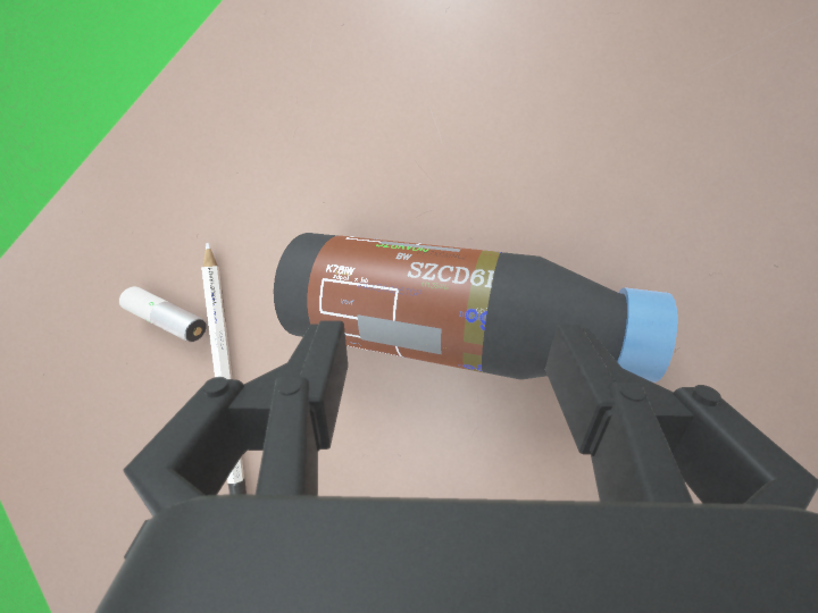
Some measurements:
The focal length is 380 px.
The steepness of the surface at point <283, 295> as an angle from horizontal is 8°.
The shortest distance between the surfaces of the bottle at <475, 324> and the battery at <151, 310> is 7.5 centimeters.
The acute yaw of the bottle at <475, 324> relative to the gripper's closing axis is 6°.
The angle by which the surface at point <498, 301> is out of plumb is 74°.
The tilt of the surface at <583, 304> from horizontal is 34°.
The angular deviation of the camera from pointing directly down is 19°.
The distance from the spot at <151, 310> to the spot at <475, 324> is 18.3 centimeters.
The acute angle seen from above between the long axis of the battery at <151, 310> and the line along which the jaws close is 19°.
